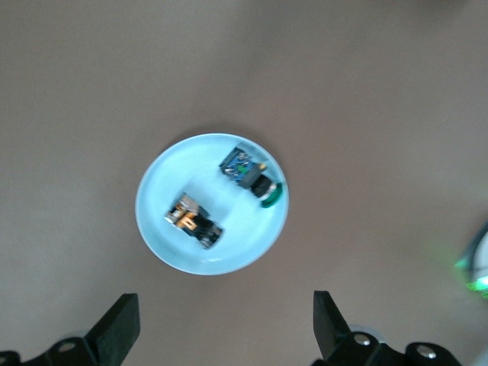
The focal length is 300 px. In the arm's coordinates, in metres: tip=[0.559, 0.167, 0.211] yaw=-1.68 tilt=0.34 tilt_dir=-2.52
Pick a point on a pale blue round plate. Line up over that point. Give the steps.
Pale blue round plate: pixel (187, 168)
Where the gripper would land: (197, 181)
Offset right in the image ≈ -0.011 m
Offset up in the image ≈ 0.017 m
Image right, in the arm's axes = (cos(yaw), sin(yaw)) = (cos(-1.68), sin(-1.68)) = (-0.109, -0.994)
Image up, in the arm's axes = (-sin(yaw), cos(yaw)) = (0.994, -0.109)
Move = offset right × image right + offset up × image up = -0.011 × (-0.109, -0.994) + 0.017 × (0.994, -0.109) = (0.018, 0.009) m
New position = tip + move = (0.559, 0.167) + (0.018, 0.009) = (0.577, 0.176) m
Distance to move = √(0.018² + 0.009²) = 0.02012 m
Lined up before moving (within 0.02 m)? 0.02012 ≥ 0.02, so no
